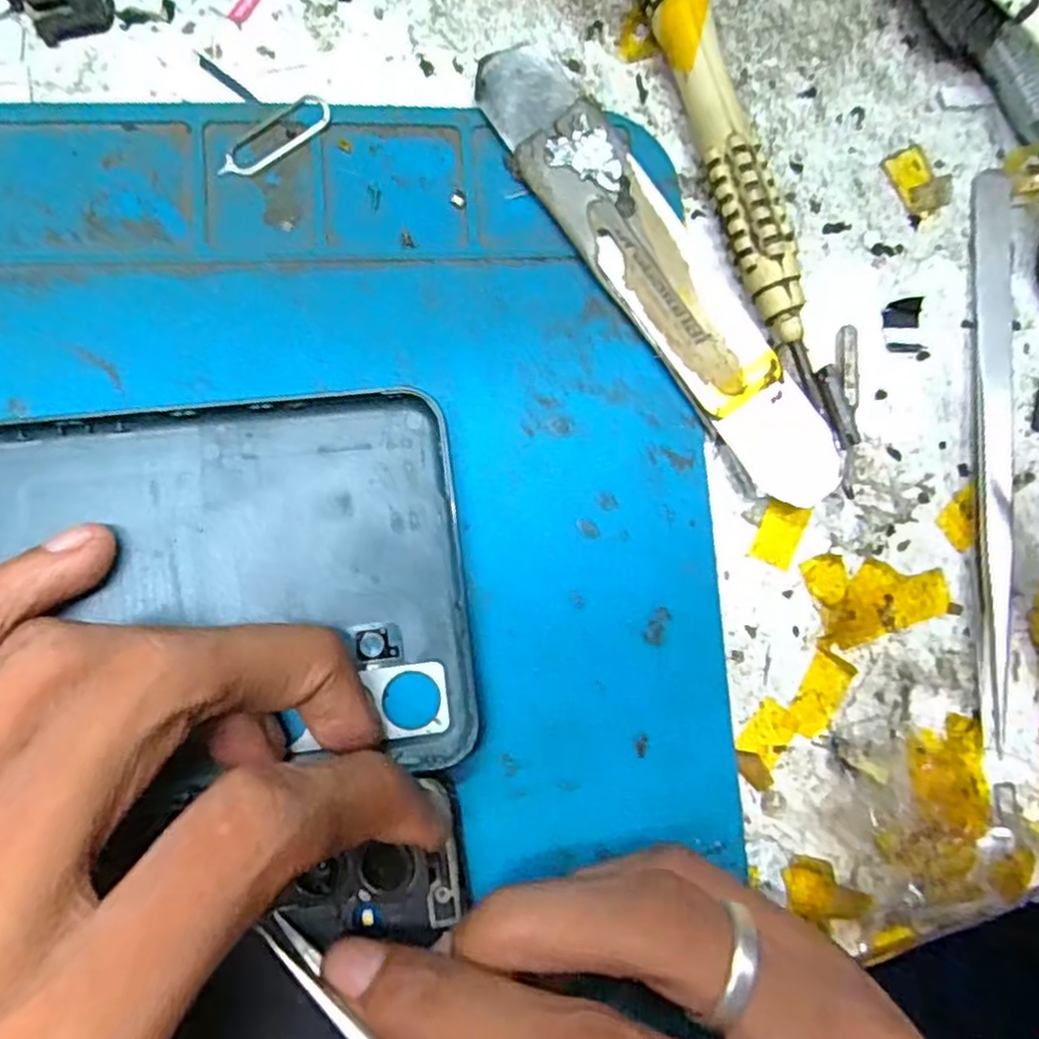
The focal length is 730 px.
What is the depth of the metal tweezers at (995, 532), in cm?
16.4
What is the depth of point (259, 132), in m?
0.149
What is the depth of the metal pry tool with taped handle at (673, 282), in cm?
15.7
